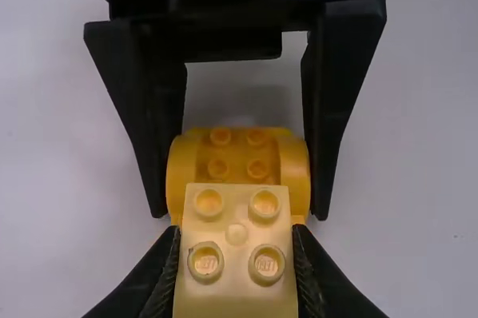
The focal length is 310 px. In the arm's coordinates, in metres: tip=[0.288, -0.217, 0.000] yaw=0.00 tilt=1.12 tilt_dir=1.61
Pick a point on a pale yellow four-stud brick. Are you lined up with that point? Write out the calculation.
Pale yellow four-stud brick: at (236, 235)
Spot straight below the gripper: (230, 244)
Error right in the image ≈ 0.002 m
Error up in the image ≈ 0.001 m
Image right, in the arm's axes = (cos(yaw), sin(yaw)) = (cos(0.00), sin(0.00)) = (1.000, 0.000)
Image up, in the arm's axes = (-sin(yaw), cos(yaw)) = (0.000, 1.000)
Move = error right × image right + error up × image up = 0.002 × (1.000, 0.000) + 0.001 × (0.000, 1.000) = (0.002, 0.001) m
Target = tip + move = (0.288, -0.217) + (0.002, 0.001) = (0.290, -0.216) m
Distance to move = √(0.002² + 0.001²) = 0.002 m
Lined up (within 0.02 m)? 0.002 < 0.02, so yes
